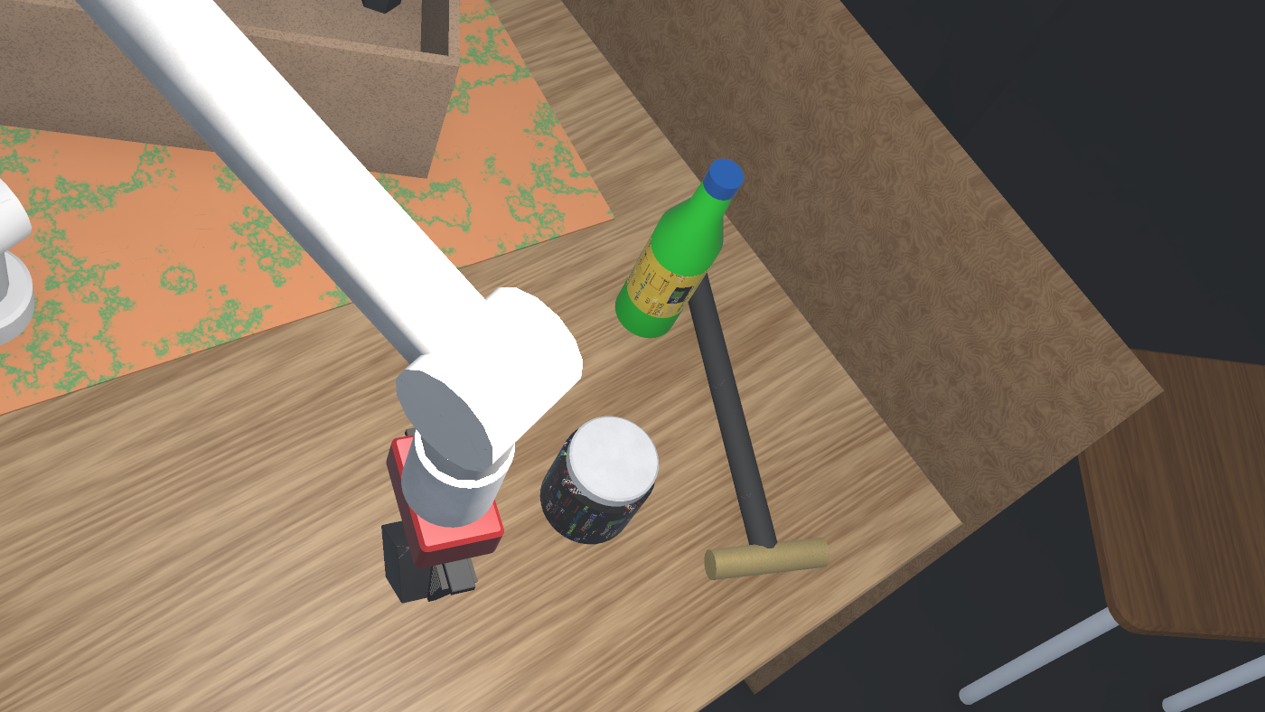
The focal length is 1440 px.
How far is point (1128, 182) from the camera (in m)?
2.988
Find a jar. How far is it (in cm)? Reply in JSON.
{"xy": [599, 480], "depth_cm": 117.1}
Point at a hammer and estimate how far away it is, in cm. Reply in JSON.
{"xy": [743, 465], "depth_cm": 130.3}
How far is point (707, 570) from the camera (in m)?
1.265
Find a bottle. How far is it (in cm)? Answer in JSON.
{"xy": [678, 255], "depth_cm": 124.7}
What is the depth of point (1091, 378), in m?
1.391
